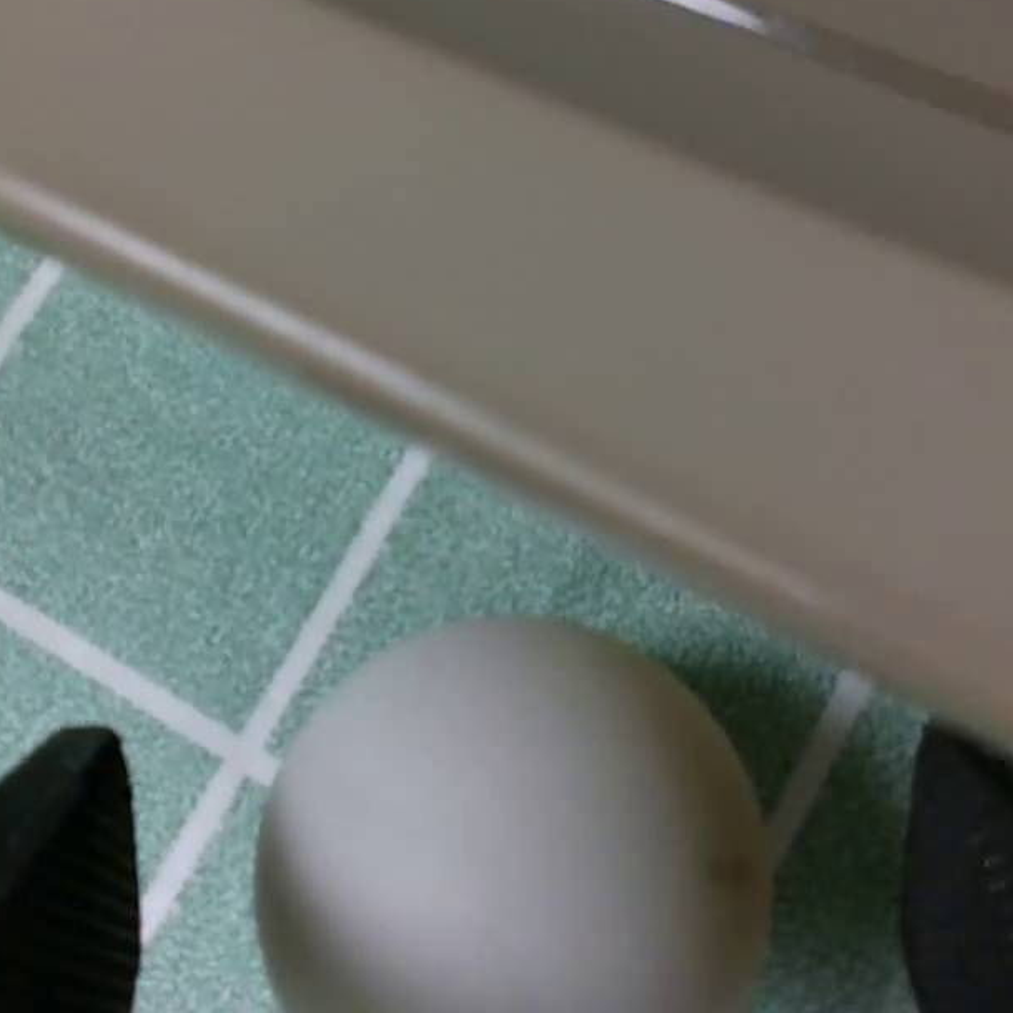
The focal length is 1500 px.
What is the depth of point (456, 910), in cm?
10.3
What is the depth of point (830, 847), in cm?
13.4
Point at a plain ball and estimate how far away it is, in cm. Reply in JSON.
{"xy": [518, 869], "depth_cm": 10.3}
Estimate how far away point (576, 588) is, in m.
0.14
